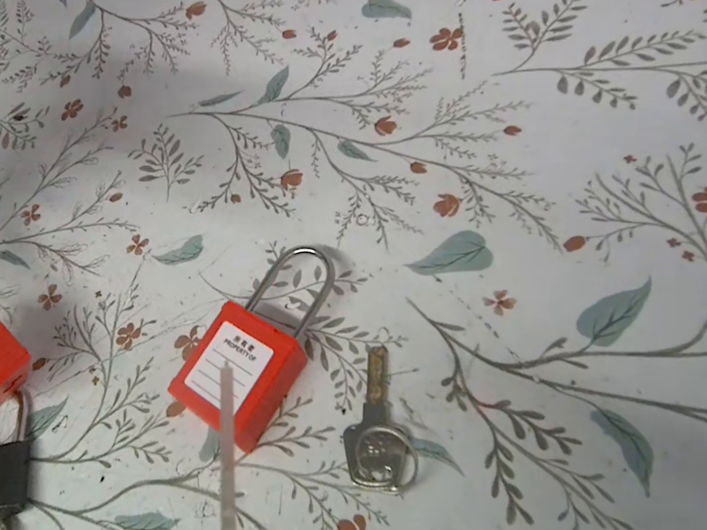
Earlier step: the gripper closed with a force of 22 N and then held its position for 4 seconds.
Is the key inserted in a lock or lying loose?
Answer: The key is lying loose on the floral-patterned surface.
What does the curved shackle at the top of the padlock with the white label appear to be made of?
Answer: Shiny metal
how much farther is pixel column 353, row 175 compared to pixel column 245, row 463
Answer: 2.4 inches.
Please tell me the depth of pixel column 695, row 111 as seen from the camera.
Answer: 11.3 inches.
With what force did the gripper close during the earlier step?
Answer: The gripper closed with a force of 22 N.
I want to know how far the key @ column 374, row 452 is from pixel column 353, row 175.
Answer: 5.0 inches.
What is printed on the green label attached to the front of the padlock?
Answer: The label is white rather than green, and it bears the words "PROPERTY OF" in English.
